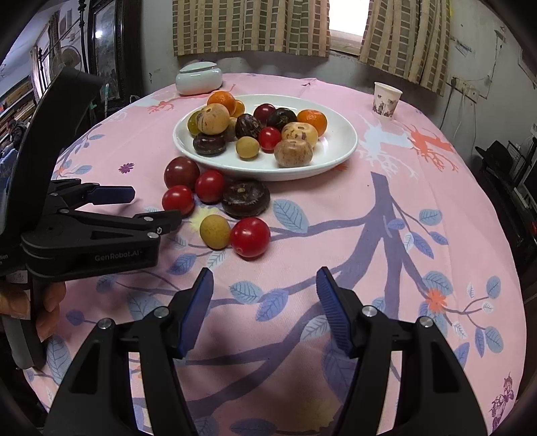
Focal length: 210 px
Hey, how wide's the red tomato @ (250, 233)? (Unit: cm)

~3.0 cm.

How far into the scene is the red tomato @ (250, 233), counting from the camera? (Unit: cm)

~15.0 cm.

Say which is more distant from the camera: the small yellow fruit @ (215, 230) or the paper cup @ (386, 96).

The paper cup.

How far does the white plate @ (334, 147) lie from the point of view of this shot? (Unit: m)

~0.262 m.

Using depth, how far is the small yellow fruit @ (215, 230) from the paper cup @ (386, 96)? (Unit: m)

~0.469 m.

